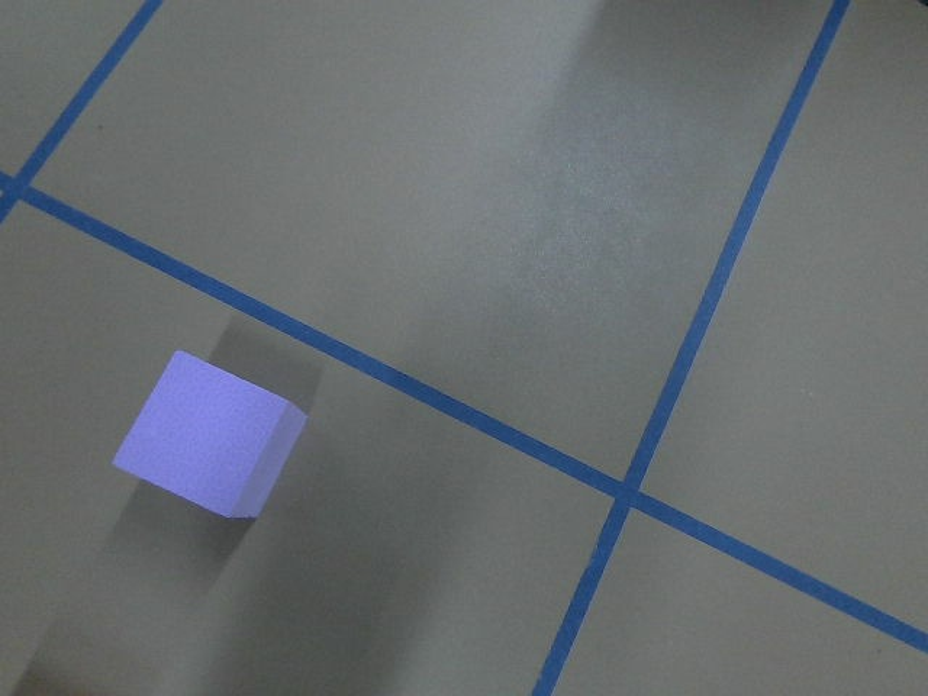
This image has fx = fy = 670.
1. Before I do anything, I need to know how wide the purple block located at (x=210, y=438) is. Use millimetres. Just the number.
76
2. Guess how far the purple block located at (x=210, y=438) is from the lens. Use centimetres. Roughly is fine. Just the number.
31
